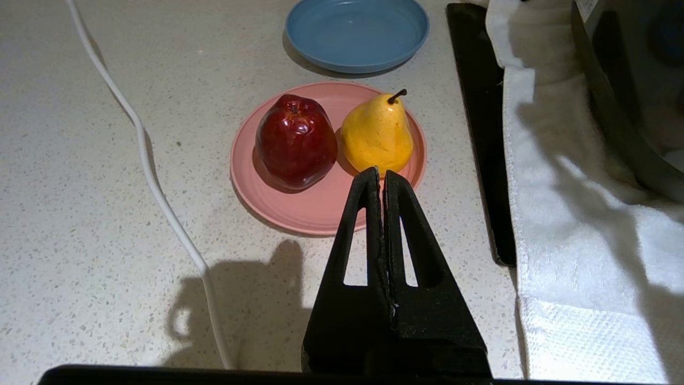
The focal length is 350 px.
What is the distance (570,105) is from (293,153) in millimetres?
321

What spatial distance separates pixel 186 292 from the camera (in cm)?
26.7

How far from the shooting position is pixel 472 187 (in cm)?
33.1

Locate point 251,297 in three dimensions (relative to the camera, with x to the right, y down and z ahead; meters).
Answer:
(-0.070, 0.076, 0.266)

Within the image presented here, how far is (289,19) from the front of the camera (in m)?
0.431

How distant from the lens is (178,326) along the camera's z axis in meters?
0.254

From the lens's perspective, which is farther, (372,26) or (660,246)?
(372,26)

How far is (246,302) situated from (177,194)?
125mm

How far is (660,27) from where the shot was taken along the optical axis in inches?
10.21

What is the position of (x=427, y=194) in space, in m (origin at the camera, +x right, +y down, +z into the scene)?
(0.080, -0.005, 0.326)

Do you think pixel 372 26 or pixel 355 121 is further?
pixel 372 26

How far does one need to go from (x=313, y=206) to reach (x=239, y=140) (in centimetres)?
9.7

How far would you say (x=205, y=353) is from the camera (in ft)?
0.803

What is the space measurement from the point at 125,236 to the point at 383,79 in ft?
1.039

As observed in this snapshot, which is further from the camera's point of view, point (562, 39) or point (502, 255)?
point (562, 39)

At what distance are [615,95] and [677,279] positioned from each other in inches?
6.33

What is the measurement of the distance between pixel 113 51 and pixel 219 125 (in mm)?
202

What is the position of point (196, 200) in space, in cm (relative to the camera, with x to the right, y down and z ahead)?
(-13.2, 0.1, 31.2)

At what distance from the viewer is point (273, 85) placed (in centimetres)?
40.0

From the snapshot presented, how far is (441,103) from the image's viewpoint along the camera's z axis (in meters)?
0.392

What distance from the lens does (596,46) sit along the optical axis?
318 millimetres
